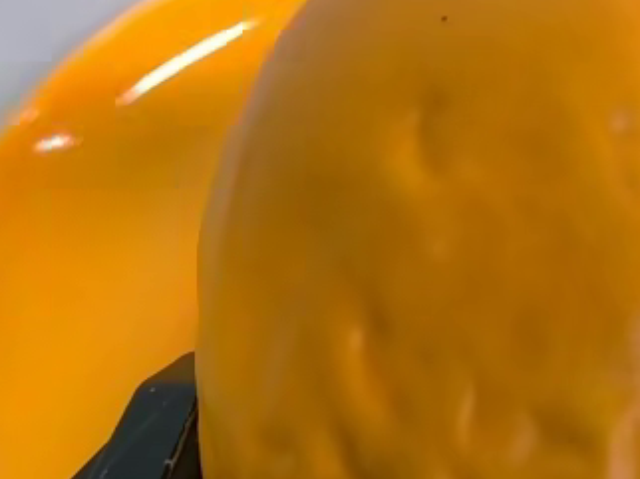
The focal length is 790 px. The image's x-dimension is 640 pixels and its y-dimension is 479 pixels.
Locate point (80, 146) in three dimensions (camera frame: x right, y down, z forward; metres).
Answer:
(-0.045, -0.018, 0.158)

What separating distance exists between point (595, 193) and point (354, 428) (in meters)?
0.025

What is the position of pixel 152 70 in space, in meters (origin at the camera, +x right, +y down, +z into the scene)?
(-0.033, -0.033, 0.164)

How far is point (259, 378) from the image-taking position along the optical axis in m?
0.062

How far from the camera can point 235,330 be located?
64 millimetres

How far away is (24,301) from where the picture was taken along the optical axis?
14.5cm

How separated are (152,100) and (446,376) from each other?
4.78 inches

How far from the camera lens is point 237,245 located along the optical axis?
0.066 meters

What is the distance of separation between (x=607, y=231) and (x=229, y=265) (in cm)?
3.1

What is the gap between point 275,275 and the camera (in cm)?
6.3

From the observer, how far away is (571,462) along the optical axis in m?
0.053

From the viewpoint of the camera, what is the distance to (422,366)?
0.186 ft

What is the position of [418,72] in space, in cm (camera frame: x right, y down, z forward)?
(0.8, -1.3, 6.2)

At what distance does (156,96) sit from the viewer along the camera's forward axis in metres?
0.164

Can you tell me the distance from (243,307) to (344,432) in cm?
1.3

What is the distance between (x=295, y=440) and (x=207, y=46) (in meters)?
0.122

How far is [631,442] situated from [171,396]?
4.4 cm

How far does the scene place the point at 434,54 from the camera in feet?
0.202
